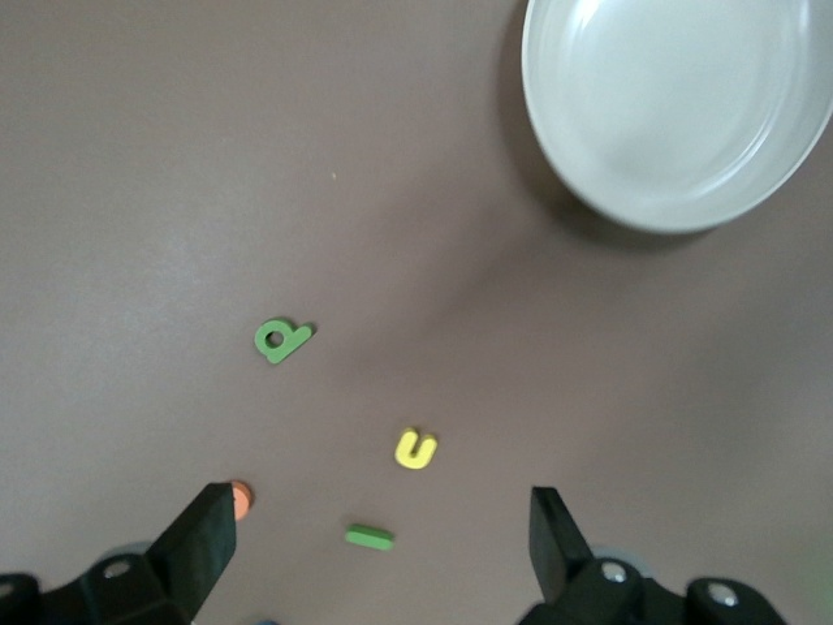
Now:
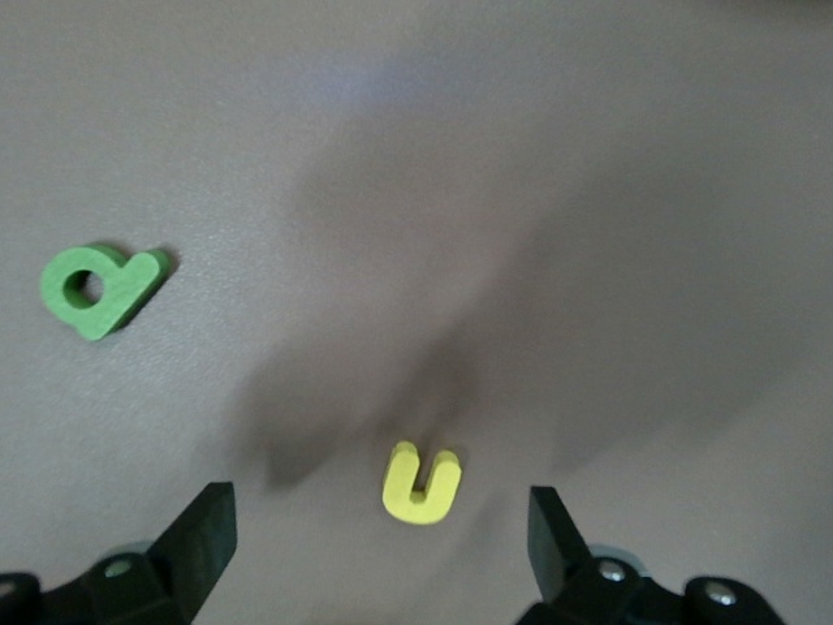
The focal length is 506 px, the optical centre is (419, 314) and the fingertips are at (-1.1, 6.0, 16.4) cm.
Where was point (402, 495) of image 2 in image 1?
[405, 453]
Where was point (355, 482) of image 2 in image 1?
[382, 445]
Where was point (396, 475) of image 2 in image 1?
[404, 443]
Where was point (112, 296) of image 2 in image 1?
[286, 344]
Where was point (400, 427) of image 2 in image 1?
[409, 420]
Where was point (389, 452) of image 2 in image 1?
[402, 431]
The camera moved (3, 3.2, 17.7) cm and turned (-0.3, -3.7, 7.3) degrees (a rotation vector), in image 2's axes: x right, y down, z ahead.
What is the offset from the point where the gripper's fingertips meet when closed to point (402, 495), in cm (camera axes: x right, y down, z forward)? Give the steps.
In image 1: (405, 453)
Lens distortion: small
With the camera's turn undone = (405, 453) rotated by (0.3, 3.7, -7.3) degrees = (455, 449)
Disparity in x = 455 - 402 = 53 px
Pixels from centre = 455 - 419 = 36 px
Depth = (focal length * move right - pixels from centre * move ahead) / disparity = (506 * 3 - 36 * 17.7) / 53 = (1518 - 637.2) / 53 = 880.8 / 53 = 16.6 cm
Right of the camera = (x - centre x) * depth / focal length = (402 - 419) * 16.6 / 506 = -0.6 cm
Down from the camera = (y - centre y) * depth / focal length = (495 - 314) * 16.6 / 506 = 5.9 cm
Offset = (right, down, depth) - fingertips = (-0.6, 5.9, 16.6) - (-1.1, 6.0, 16.4) = (0.5, -0.1, 0.2) cm
Between the fingers? yes
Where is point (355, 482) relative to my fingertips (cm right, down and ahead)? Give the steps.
In image 1: (382, 445)
Lens distortion: small
With the camera's turn undone = (382, 445) rotated by (0.3, 3.7, -7.3) degrees = (431, 444)
Disparity in x = 431 - 355 = 76 px
Pixels from centre = 431 - 419 = 12 px
Depth = (focal length * move right - pixels from centre * move ahead) / disparity = (506 * 3 - 12 * 17.7) / 76 = (1518 - 212.4) / 76 = 1305.6 / 76 = 17.2 cm
Right of the camera = (x - centre x) * depth / focal length = (355 - 419) * 17.2 / 506 = -2.2 cm
Down from the camera = (y - centre y) * depth / focal length = (482 - 314) * 17.2 / 506 = 5.7 cm
Offset = (right, down, depth) - fingertips = (-2.2, 5.7, 17.2) - (-1.1, 6.0, 16.4) = (-1.1, -0.3, 0.8) cm
Between the fingers? maybe
